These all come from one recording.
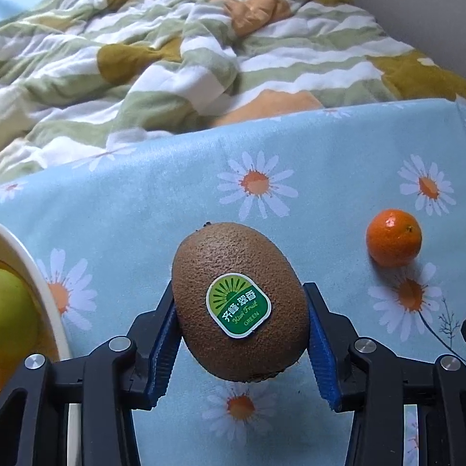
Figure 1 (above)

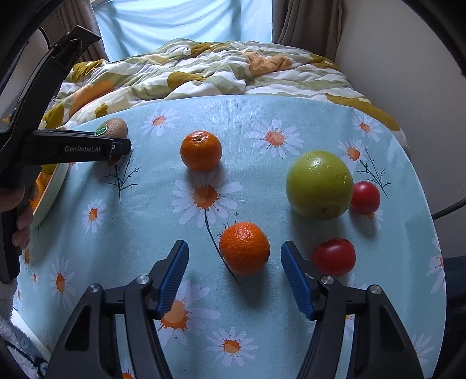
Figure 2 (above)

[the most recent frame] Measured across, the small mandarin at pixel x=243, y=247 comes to 29 mm.
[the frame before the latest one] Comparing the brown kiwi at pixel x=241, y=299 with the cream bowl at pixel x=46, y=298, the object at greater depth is the cream bowl.
